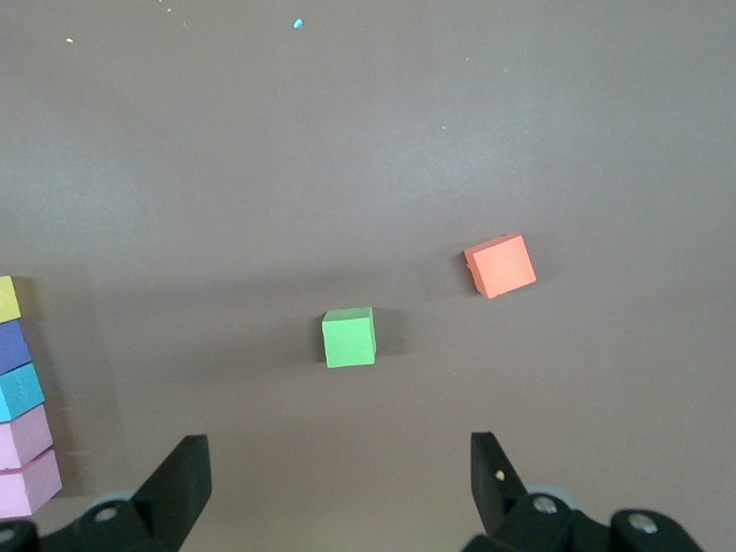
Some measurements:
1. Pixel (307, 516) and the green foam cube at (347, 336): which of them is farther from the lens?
The more distant is pixel (307, 516).
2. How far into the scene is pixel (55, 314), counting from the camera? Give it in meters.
Its depth is about 0.613 m.
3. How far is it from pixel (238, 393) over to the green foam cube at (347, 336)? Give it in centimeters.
Around 19.8 cm.
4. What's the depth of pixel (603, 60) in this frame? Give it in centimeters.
The camera is 54.8 cm from pixel (603, 60).
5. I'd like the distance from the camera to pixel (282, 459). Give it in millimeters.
Roughly 639 mm.
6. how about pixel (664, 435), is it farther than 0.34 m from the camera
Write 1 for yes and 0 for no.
1
